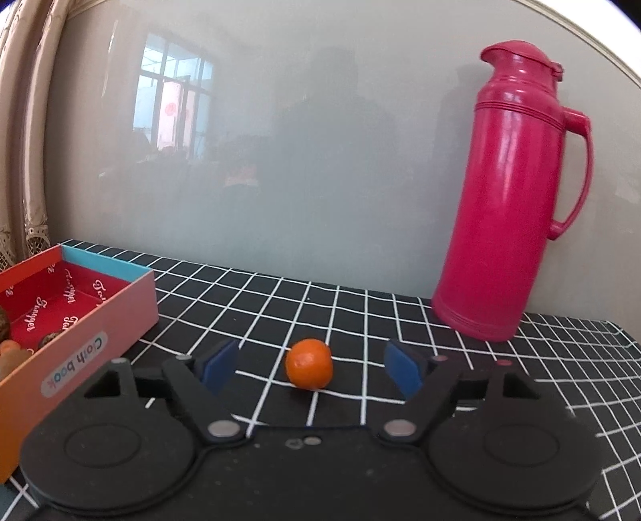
In camera coordinates, the table at pixel (361, 321) has a depth of 34.4 cm.
In camera coordinates, the pink flask at pixel (509, 192) has a depth of 27.9 cm.
In camera coordinates, the orange at pixel (309, 369) has a depth of 21.7 cm.
In camera coordinates, the open box at pixel (100, 321) has a depth of 18.9 cm.
In camera coordinates, the surface at (516, 209) has a depth of 27.9 cm.
